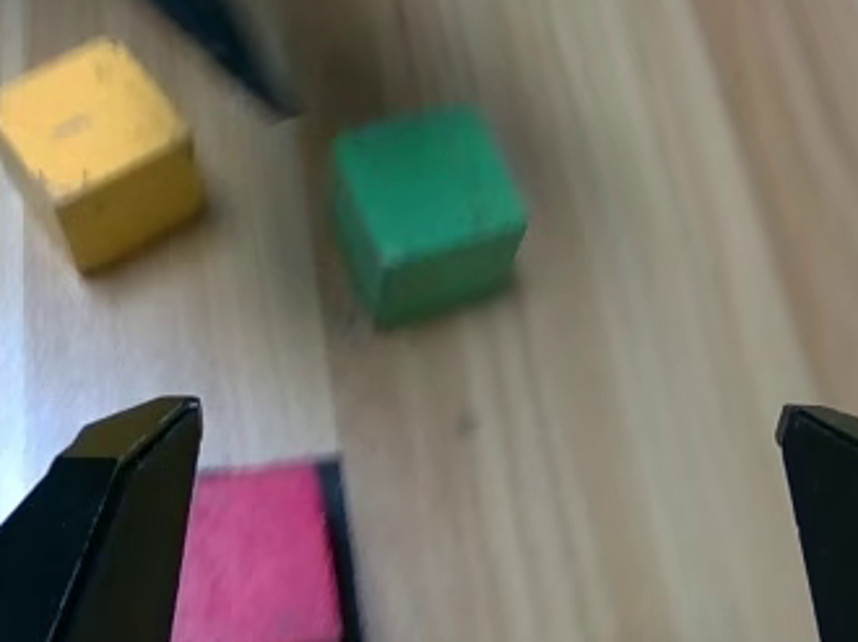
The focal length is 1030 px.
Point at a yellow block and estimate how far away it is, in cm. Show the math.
Pixel: (92, 139)
Opposite edges: (48, 62), (150, 241)
Size in pixels = sqrt((150 - 48)^2 + (241 - 62)^2) = 206 px
True size: about 5.5 cm
Depth = focal length * true size / size in pixels = 1030 * 5.5 / 206 = 27.5 cm
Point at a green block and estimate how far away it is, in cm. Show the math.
Pixel: (427, 206)
Opposite edges: (399, 119), (457, 305)
Size in pixels = sqrt((457 - 399)^2 + (305 - 119)^2) = 195 px
True size: about 5.4 cm
Depth = focal length * true size / size in pixels = 1030 * 5.4 / 195 = 28.5 cm
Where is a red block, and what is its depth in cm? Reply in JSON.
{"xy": [258, 614], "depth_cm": 22.0}
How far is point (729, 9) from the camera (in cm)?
35.5
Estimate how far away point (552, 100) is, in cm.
33.3
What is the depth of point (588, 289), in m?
0.31
